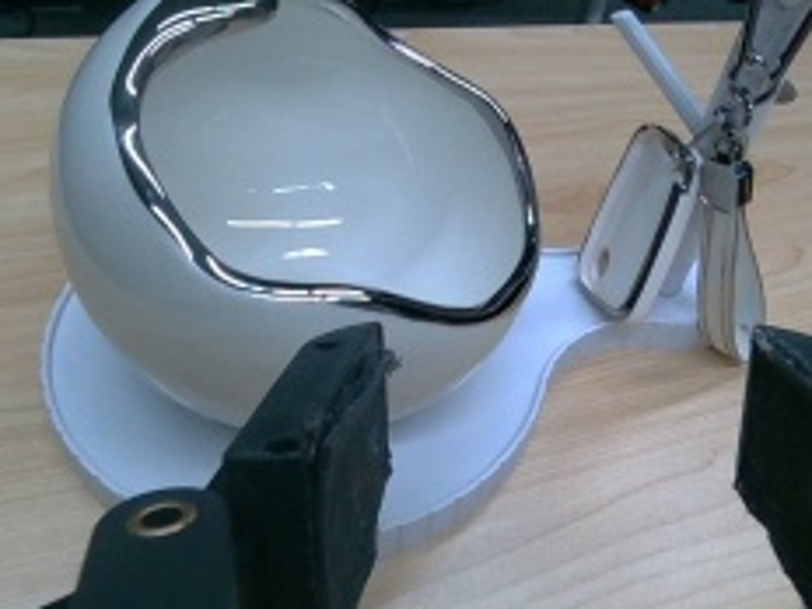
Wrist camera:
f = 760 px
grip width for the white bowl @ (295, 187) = 11.9 cm
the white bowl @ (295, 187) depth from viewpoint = 25.5 cm
